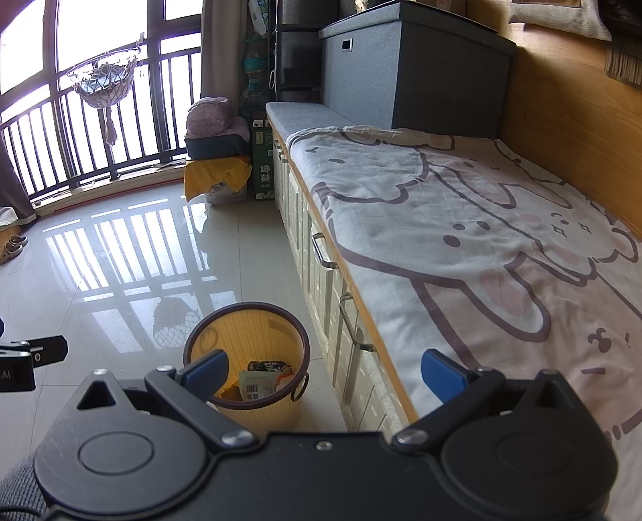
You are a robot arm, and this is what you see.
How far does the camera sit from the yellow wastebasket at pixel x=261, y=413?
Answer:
approx. 492 mm
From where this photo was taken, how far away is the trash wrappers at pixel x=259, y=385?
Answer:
approx. 627 mm
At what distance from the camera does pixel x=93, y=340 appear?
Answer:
approx. 803 mm
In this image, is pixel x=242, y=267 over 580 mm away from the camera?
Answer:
yes
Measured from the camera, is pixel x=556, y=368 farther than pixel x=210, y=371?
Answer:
yes
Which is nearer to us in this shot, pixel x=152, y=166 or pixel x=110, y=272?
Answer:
pixel x=110, y=272
